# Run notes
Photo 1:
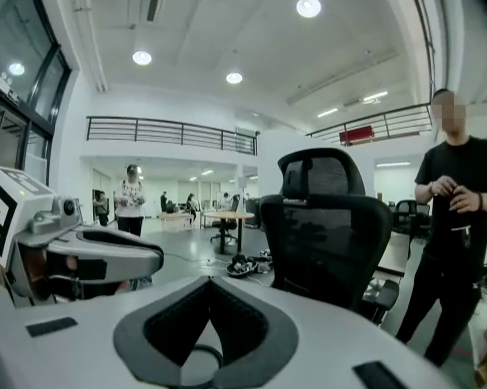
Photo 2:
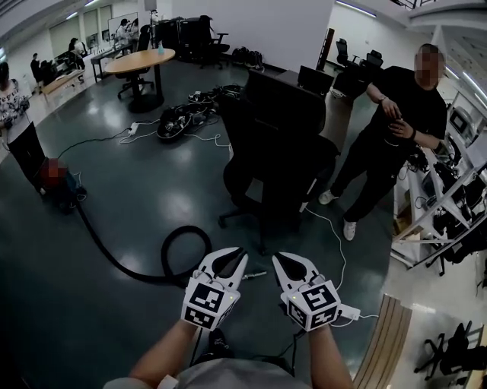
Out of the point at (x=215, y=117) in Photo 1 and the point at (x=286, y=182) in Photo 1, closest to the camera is the point at (x=286, y=182) in Photo 1.
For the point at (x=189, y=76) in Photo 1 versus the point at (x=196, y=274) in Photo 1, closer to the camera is the point at (x=196, y=274) in Photo 1.
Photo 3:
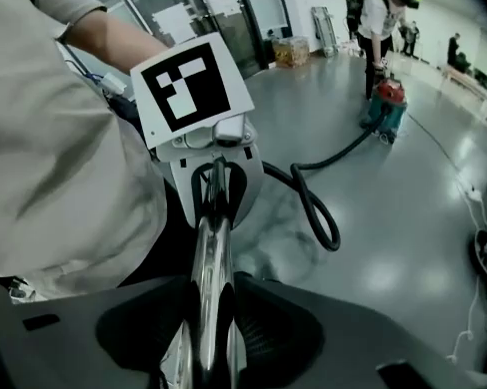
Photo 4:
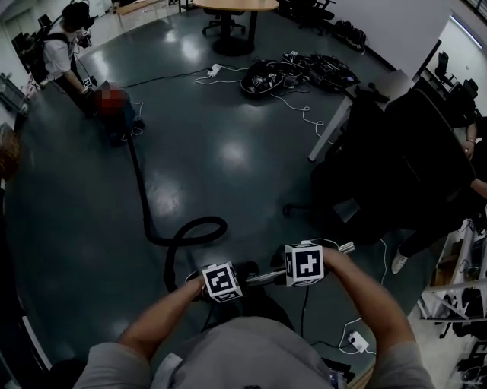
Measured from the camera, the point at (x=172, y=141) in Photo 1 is 455 cm away.
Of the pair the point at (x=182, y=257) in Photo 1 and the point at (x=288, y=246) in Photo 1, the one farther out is the point at (x=182, y=257) in Photo 1.
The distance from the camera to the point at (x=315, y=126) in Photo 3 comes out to 137 cm.
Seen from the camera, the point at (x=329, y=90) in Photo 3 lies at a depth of 173 cm.
